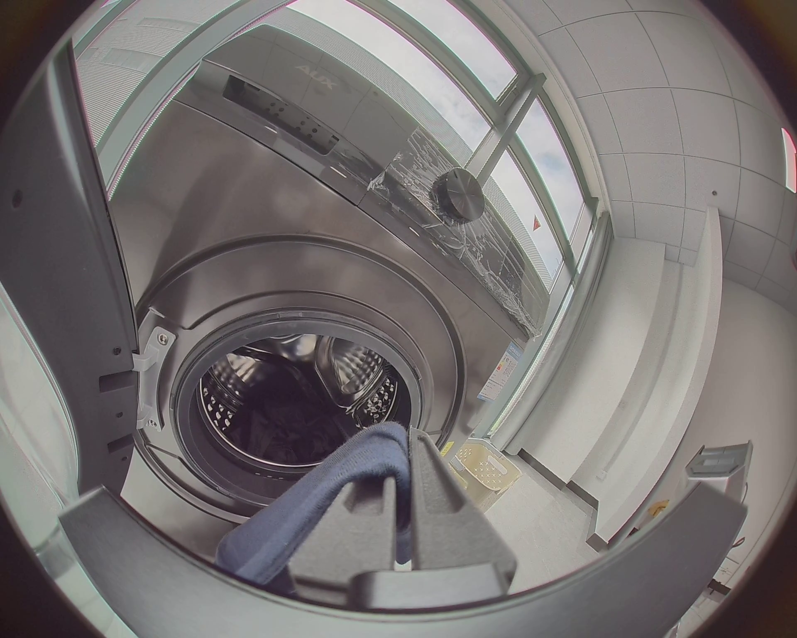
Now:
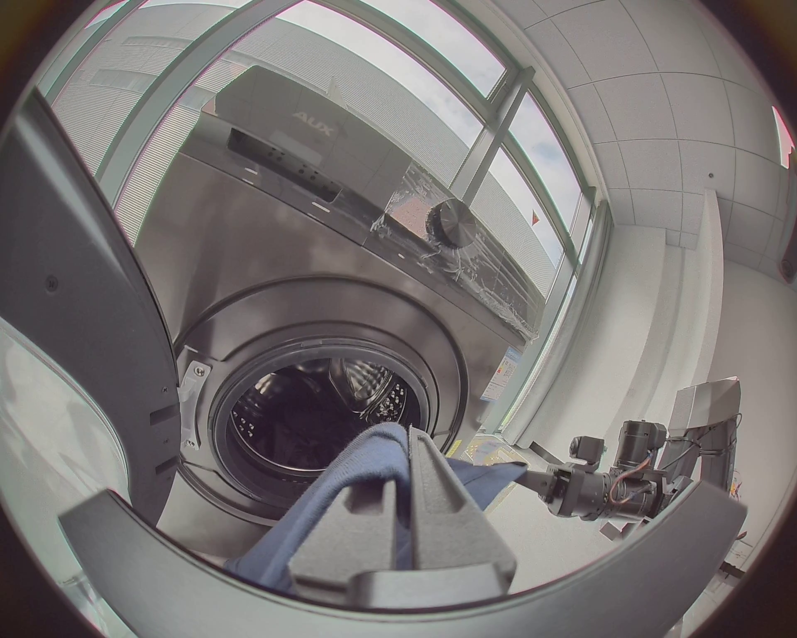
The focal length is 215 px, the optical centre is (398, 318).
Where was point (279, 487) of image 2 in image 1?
[251, 482]
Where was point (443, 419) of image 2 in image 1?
[435, 417]
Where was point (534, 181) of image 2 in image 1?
[537, 187]
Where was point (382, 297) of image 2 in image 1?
[377, 269]
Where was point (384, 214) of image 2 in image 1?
[384, 173]
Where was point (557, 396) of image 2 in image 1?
[548, 404]
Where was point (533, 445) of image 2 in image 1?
[521, 452]
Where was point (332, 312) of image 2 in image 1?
[318, 281]
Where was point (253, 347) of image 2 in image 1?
[225, 315]
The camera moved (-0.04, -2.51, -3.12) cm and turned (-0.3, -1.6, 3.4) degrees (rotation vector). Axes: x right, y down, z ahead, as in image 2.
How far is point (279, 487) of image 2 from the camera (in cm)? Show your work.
Match in image 1: (251, 482)
Lens distortion: too large to triangulate
Depth ≈ 27.6 cm
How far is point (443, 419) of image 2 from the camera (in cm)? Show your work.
Match in image 1: (435, 417)
Lens distortion: small
With the camera's turn undone = (435, 417) rotated by (0.3, 1.6, -3.4) degrees = (447, 414)
Disparity in y = 414 − 419 = -5 px, too small to triangulate
Depth ≈ 34.9 cm
